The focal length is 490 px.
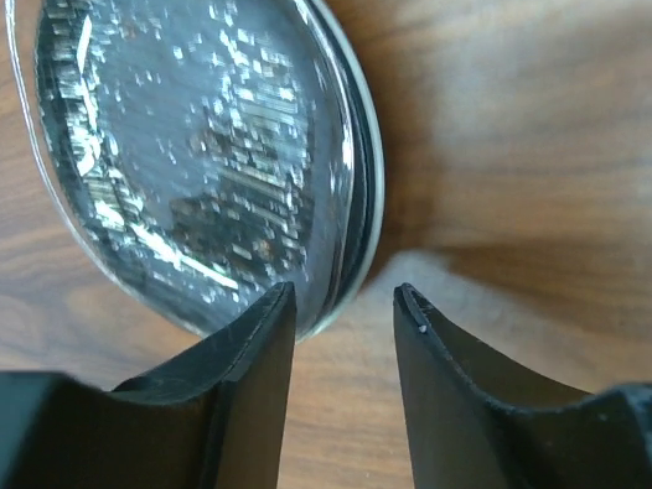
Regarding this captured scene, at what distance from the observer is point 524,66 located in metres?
0.125

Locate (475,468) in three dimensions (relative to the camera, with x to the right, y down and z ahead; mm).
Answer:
(18, 28, 60)

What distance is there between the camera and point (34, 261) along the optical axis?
0.988ft

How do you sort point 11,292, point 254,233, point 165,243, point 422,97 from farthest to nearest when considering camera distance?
1. point 11,292
2. point 165,243
3. point 254,233
4. point 422,97

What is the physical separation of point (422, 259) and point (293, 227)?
0.044 metres

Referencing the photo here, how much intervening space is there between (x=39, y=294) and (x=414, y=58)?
0.926ft

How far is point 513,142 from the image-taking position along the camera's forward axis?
13.4 cm

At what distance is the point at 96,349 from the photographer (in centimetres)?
30.0

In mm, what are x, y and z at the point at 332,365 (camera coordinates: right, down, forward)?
(3, 50, 201)

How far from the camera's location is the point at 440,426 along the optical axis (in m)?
0.077

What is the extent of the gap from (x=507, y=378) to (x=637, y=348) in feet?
0.285

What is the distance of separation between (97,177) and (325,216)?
108 millimetres

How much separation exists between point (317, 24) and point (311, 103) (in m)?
0.021

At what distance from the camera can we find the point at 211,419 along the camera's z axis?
63mm

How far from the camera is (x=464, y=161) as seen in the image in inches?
5.63

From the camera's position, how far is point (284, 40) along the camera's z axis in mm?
133

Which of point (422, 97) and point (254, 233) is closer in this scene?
point (422, 97)

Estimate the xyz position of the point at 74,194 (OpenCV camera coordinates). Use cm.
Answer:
(-10.4, -2.1, 20.6)

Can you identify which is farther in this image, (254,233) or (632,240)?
(254,233)

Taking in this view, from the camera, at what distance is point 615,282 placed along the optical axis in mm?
133

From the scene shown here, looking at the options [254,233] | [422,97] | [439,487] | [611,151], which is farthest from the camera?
[254,233]

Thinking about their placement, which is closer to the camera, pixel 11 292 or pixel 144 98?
pixel 144 98

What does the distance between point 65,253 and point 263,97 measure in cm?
19.2
